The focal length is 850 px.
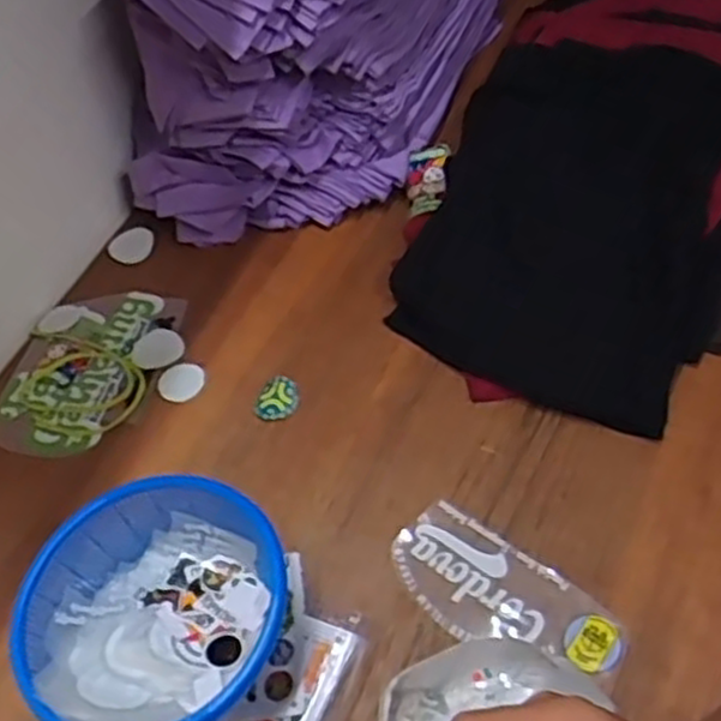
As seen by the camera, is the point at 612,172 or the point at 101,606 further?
the point at 612,172

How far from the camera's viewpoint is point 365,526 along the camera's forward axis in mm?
887

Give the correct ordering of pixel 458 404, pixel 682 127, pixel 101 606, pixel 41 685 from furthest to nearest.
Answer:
1. pixel 682 127
2. pixel 458 404
3. pixel 101 606
4. pixel 41 685

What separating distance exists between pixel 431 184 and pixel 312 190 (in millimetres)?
159

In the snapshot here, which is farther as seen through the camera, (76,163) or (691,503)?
(76,163)

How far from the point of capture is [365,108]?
1.063m

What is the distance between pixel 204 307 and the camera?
1096mm

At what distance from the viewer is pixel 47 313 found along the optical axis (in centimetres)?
111.7

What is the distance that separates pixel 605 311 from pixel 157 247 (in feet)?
1.964

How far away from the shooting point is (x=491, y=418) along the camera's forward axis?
0.935 m

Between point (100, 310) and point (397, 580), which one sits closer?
point (397, 580)

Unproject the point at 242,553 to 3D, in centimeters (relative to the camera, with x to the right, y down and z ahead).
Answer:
(-11.6, 19.2, 85.5)

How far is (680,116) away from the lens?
106.8 centimetres

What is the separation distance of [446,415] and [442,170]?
0.331 m

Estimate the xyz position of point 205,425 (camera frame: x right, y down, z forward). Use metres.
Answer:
(-0.177, 0.075, 0.990)

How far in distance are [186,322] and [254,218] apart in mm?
180

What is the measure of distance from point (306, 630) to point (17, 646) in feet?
0.841

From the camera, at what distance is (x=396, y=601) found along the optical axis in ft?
2.745

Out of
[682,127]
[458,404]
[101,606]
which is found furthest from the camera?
[682,127]

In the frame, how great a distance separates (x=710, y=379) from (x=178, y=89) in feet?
2.307

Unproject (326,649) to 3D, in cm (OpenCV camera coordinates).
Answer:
(-3.2, 27.8, 82.1)

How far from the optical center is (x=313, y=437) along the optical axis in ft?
3.139

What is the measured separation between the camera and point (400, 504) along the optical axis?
2.939 feet
